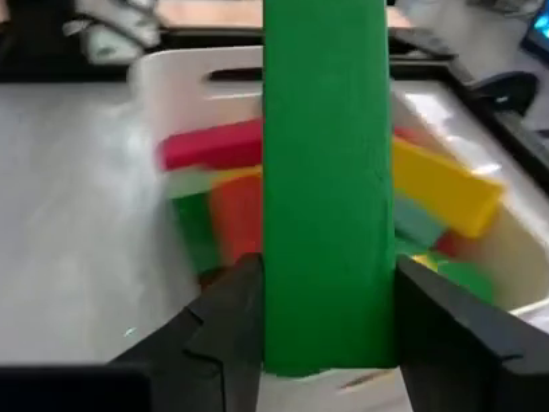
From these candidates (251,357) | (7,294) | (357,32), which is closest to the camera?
(251,357)

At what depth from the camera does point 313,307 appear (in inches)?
3.95

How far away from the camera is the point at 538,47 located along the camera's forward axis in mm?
2722

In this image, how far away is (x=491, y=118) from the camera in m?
0.386

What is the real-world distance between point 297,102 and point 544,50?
127.02 inches

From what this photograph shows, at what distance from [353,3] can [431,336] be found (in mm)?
78

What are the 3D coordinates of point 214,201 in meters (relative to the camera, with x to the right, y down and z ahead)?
(-0.023, -0.002, 0.164)

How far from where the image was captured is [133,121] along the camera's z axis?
33.3 cm

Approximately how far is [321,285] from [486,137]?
0.342 metres

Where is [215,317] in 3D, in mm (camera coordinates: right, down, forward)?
(-10, 18, 72)

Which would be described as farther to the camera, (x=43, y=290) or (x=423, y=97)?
(x=423, y=97)

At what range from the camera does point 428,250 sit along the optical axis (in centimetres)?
19.2

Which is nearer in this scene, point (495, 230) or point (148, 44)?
point (495, 230)

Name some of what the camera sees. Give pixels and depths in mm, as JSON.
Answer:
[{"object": "long green block", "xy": [328, 164], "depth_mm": 103}, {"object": "white bin", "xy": [518, 265], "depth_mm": 184}]

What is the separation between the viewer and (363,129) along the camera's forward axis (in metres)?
0.103

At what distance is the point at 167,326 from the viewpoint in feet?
0.227

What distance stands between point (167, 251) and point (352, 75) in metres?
0.176

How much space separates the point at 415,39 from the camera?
456 mm
